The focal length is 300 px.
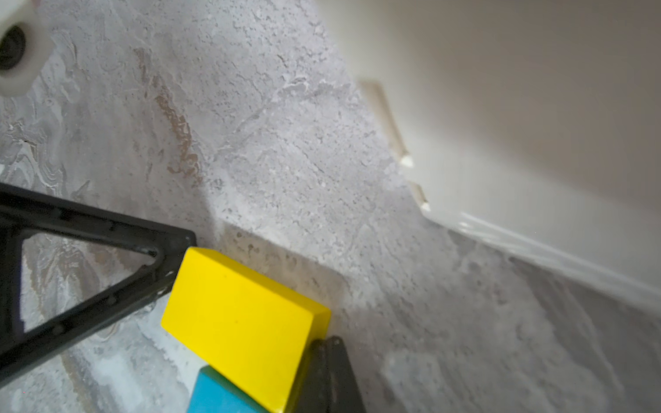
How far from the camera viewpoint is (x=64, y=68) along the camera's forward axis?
0.239 m

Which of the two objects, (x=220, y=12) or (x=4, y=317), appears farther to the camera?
(x=220, y=12)

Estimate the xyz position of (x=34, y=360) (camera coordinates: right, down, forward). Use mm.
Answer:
(-89, 43, 90)

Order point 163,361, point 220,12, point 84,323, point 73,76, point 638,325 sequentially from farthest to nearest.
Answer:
1. point 73,76
2. point 220,12
3. point 163,361
4. point 84,323
5. point 638,325

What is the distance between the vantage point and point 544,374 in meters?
0.080

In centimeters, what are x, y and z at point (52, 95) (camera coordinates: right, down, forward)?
(-23.0, -8.6, 23.7)

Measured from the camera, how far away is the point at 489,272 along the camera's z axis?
8.9cm

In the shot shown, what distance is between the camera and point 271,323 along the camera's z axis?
0.095m

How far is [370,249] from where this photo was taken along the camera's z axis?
0.105 meters

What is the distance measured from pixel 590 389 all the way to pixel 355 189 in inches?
3.22

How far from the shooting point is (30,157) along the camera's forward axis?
22.6cm

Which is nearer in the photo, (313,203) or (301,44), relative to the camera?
(313,203)

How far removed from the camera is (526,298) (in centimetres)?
8.4

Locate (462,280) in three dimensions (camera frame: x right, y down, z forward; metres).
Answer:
(0.040, 0.021, 0.092)

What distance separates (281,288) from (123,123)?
15.9 cm

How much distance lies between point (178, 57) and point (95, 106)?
0.261 ft

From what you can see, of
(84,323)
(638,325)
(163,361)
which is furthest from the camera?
(163,361)

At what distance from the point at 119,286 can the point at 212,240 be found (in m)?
0.037

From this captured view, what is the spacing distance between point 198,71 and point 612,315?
0.199 m

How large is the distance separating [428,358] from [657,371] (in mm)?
52

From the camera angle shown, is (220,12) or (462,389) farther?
(220,12)

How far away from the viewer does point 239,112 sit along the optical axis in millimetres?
145

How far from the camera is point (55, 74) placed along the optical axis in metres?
0.244
